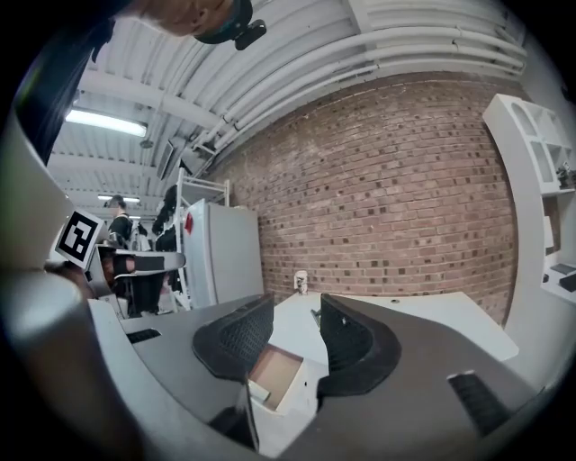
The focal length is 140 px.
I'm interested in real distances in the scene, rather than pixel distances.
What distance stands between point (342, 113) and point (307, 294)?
1512mm

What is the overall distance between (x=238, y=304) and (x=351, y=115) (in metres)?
1.353

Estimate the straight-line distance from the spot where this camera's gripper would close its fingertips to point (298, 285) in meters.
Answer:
0.959

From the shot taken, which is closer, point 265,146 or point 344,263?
point 344,263

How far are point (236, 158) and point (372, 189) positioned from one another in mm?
1704

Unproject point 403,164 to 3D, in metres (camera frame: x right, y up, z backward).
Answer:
(0.715, 0.428, -0.706)

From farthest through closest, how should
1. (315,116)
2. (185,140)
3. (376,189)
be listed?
(185,140)
(315,116)
(376,189)

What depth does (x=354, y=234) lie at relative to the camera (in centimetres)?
89.0

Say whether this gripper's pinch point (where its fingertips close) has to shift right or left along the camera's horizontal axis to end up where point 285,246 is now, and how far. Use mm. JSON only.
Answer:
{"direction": "left", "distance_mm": 74}

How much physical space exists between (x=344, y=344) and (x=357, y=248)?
2.950ft

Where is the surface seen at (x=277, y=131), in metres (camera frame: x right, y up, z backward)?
(-0.186, 1.041, -1.270)

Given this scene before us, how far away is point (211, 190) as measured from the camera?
1.457 metres

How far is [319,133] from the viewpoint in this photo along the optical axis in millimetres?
1020

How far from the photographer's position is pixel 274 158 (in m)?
1.273

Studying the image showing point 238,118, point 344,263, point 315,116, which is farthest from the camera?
point 238,118

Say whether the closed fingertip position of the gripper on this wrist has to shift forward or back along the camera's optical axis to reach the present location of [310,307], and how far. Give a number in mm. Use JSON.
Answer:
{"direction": "forward", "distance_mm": 679}

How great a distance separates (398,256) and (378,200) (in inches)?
15.07

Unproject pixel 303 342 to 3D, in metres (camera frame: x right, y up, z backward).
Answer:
(0.036, -0.473, -0.471)

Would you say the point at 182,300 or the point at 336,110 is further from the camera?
the point at 182,300

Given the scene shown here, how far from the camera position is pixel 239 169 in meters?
1.581

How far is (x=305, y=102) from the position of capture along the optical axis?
3.565 ft

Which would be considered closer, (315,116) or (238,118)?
(315,116)

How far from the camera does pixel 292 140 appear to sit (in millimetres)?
1168

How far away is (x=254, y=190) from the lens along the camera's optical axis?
1417 millimetres

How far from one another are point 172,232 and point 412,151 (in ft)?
6.728

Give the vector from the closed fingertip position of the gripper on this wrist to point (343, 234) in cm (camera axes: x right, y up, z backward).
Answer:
(34.7, 1.5, -82.2)

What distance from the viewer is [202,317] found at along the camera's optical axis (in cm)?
6.0
